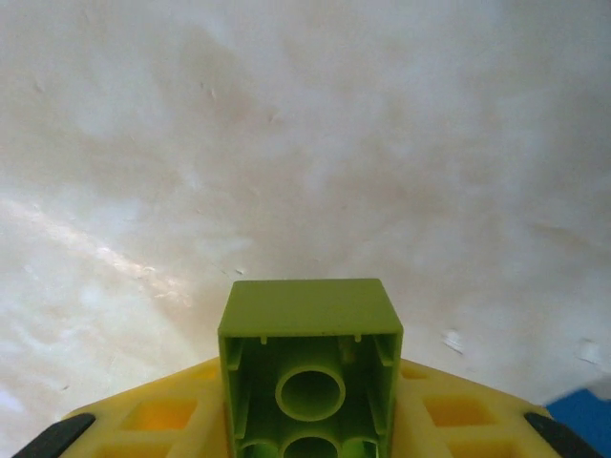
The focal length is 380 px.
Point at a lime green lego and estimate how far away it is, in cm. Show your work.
Pixel: (310, 347)
Edges: (221, 368), (398, 368)
Size in pixels = 398 - 221 = 177 px
Actual size: about 3.2 cm
Distance = focal length * actual size / size in pixels = 380 * 3.2 / 177 = 6.9 cm
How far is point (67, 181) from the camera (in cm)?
9.8
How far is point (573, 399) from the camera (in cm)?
13.2
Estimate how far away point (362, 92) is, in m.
0.098
